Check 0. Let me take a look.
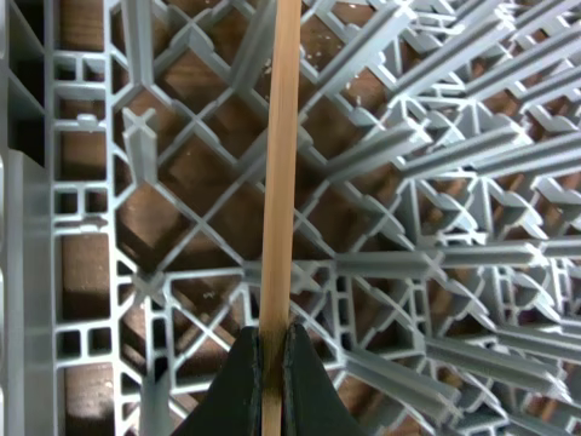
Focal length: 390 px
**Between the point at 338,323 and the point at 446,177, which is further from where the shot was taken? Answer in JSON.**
{"value": "point at 446,177"}

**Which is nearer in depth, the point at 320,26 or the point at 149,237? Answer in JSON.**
{"value": "point at 149,237"}

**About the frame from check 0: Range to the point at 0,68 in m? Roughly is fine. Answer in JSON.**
{"value_m": 0.14}

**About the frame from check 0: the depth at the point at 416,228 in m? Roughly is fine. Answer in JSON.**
{"value_m": 0.24}

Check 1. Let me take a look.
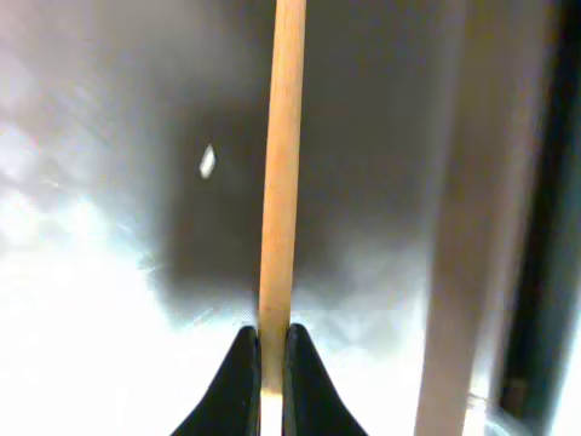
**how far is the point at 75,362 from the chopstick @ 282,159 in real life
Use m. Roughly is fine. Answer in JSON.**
{"value_m": 0.09}

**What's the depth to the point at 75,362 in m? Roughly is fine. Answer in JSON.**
{"value_m": 0.11}

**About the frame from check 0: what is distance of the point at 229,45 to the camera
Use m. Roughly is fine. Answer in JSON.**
{"value_m": 0.23}

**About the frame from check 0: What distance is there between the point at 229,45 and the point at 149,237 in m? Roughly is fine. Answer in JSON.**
{"value_m": 0.12}

